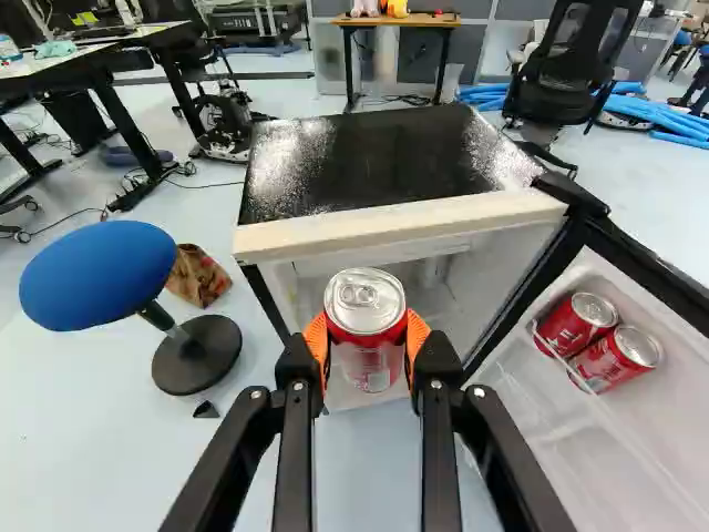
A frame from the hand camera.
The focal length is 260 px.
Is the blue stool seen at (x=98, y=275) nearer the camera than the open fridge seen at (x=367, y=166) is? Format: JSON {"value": false}
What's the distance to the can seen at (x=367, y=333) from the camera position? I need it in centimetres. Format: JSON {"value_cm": 16.5}
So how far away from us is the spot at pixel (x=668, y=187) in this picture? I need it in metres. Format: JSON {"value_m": 1.795}
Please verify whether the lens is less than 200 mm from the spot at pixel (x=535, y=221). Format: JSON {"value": false}
